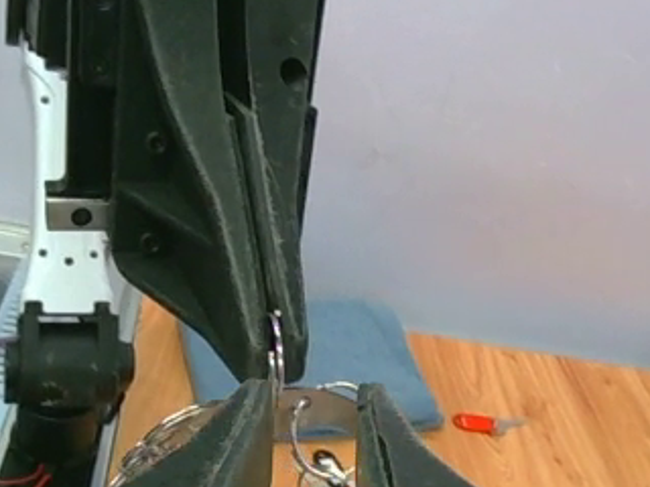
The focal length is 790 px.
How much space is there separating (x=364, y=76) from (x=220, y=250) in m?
0.648

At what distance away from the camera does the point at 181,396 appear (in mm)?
739

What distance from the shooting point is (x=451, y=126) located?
847 mm

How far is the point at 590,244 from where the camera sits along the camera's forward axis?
93.6 centimetres

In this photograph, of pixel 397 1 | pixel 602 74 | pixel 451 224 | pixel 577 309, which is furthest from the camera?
pixel 577 309

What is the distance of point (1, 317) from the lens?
75.8 centimetres

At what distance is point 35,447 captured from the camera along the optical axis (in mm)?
606

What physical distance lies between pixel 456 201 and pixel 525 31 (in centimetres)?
19.8

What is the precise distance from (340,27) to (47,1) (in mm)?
481

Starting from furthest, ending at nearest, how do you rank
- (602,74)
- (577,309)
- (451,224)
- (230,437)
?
1. (577,309)
2. (451,224)
3. (602,74)
4. (230,437)

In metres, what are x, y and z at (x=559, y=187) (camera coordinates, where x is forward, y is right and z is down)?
(0.893, 0.266, -0.062)

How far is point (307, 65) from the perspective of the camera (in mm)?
215

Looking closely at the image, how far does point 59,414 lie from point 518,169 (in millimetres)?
548

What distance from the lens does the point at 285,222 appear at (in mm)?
195

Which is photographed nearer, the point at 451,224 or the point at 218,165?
the point at 218,165

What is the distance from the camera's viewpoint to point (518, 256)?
93.8 centimetres

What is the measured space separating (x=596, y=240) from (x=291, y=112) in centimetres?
79.8

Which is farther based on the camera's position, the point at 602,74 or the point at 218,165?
the point at 602,74

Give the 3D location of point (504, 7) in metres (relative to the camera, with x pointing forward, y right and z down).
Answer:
(0.783, 0.176, -0.230)

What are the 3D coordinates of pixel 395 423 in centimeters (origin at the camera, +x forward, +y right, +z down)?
(11.7, 1.1, 2.7)

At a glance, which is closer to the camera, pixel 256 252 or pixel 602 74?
pixel 256 252

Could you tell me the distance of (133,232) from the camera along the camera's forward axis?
0.229m

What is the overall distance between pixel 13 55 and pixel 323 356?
42.2 centimetres
